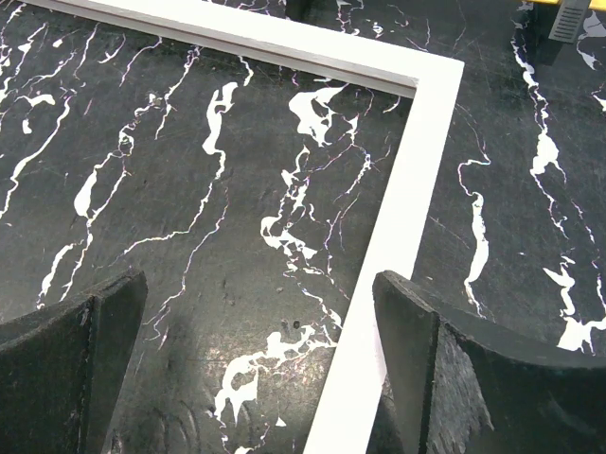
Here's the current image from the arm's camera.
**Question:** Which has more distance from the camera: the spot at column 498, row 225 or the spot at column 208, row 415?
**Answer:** spot at column 498, row 225

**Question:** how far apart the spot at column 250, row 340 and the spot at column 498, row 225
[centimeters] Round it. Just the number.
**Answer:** 13

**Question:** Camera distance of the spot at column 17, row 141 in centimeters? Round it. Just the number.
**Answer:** 22

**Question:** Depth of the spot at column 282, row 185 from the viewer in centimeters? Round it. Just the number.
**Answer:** 21

